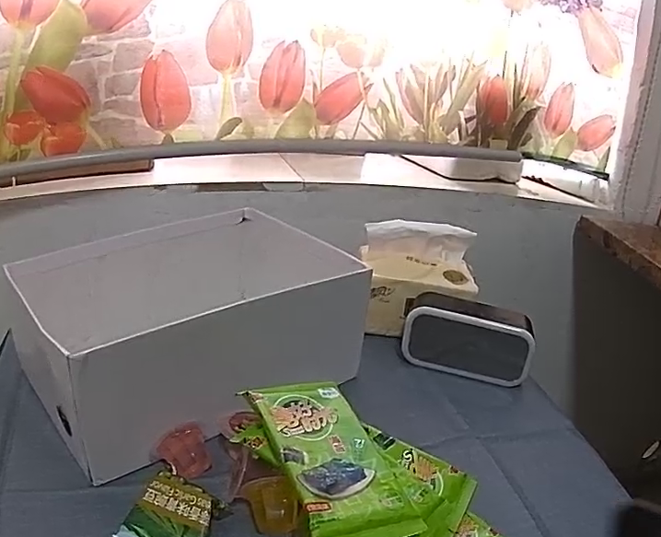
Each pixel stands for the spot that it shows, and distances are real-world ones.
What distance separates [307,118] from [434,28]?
22.1 centimetres

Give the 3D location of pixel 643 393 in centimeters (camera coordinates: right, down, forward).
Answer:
(72.7, 24.6, 114.4)

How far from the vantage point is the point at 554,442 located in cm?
50.1

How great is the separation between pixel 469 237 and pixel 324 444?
1.173ft

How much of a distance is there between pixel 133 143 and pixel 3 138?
161mm

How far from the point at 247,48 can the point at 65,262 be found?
0.337 m

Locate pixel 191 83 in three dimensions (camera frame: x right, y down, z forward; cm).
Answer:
(-16.3, -23.3, 65.5)

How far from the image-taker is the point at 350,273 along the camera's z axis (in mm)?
508

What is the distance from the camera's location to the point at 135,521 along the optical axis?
1.159ft

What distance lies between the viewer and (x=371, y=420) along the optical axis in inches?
19.89

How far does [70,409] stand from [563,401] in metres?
0.988

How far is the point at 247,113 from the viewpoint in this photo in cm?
69.7

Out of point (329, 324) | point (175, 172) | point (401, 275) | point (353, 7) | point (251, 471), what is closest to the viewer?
point (251, 471)

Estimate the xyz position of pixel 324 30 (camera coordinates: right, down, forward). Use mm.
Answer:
(-4, -308, 683)

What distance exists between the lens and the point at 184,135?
681 millimetres

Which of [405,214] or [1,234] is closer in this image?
[1,234]

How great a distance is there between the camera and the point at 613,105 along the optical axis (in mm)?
881

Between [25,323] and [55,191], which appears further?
[55,191]

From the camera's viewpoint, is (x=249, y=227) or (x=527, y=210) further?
(x=527, y=210)

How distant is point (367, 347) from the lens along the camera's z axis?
624 millimetres

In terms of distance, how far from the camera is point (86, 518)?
1.177 ft

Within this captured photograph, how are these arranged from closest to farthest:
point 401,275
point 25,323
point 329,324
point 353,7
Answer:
point 25,323 → point 329,324 → point 401,275 → point 353,7

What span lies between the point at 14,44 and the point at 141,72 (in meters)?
0.159
